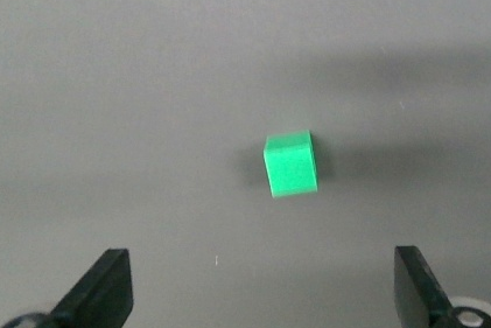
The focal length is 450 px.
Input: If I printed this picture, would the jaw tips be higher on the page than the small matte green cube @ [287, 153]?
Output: No.
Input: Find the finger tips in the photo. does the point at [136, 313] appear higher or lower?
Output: The point at [136, 313] is lower in the photo.
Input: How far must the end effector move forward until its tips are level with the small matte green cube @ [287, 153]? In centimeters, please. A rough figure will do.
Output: 18 cm ahead.
